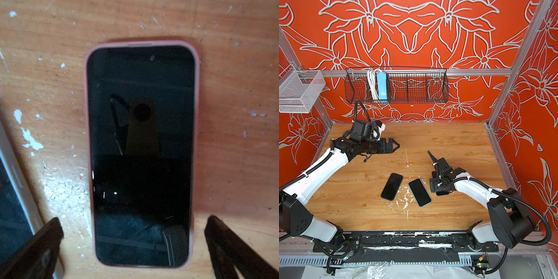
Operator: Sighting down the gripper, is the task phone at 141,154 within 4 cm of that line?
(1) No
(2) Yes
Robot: (2) Yes
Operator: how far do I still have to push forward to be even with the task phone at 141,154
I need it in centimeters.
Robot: 3 cm
